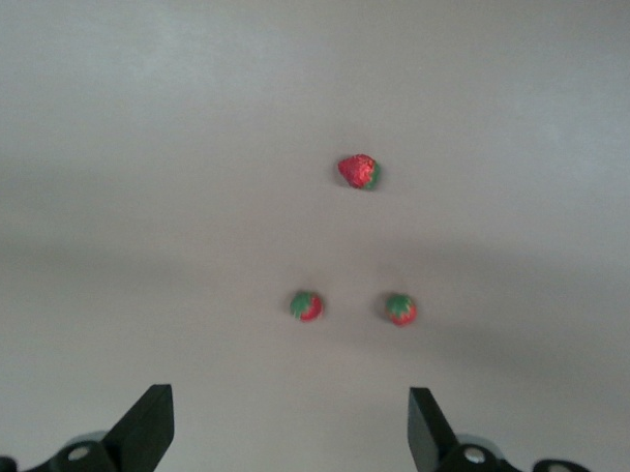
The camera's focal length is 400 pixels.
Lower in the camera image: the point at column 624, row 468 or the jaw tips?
the point at column 624, row 468
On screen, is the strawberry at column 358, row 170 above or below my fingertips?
above
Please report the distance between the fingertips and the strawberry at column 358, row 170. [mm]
about 240 mm
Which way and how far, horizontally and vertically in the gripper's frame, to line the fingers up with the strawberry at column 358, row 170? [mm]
46 mm to the right and 108 mm up
